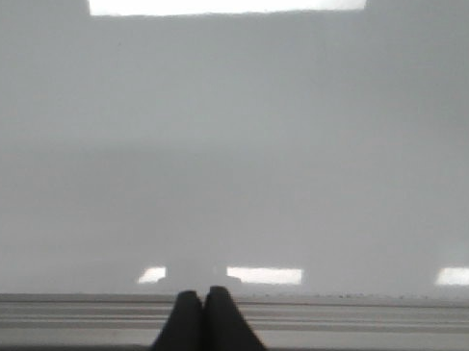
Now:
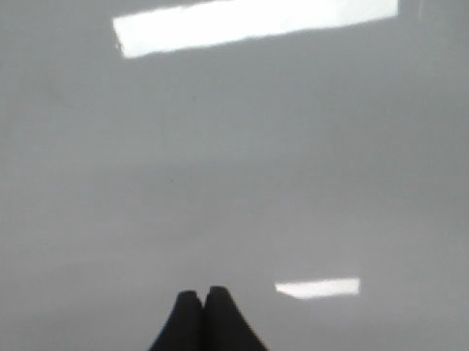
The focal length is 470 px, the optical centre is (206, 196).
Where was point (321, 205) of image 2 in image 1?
[297, 97]
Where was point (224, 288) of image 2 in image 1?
on the gripper
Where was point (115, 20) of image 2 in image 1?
out of view
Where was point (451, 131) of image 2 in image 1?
[448, 29]
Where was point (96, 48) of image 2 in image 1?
out of view
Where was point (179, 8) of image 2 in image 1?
out of view
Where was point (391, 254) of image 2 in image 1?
[368, 160]
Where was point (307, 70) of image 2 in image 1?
out of view
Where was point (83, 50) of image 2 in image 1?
out of view
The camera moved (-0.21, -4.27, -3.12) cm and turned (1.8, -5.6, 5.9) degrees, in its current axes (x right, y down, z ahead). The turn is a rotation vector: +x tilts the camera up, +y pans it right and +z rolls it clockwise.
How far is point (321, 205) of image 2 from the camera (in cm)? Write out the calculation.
Match in image 1: (297, 97)
Lens distortion: small
With the camera's turn undone = (297, 97) rotated by (-1.8, 5.6, -5.9) degrees = (335, 99)
Shift in y = 99 − 205 = -106 px
Pixels from centre = 99 − 196 = -97 px
Depth = (focal length × move down − pixels from centre × move ahead) / shift = (470 × (-4.27) − (-97) × (-3.12)) / (-106) = (-2006.9 − 302.64) / (-106) = -2309.54 / (-106) = 21.8 cm
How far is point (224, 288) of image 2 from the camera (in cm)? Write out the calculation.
Match in image 1: it moves with the camera, so can't triangulate
Depth ≈ 11.2 cm
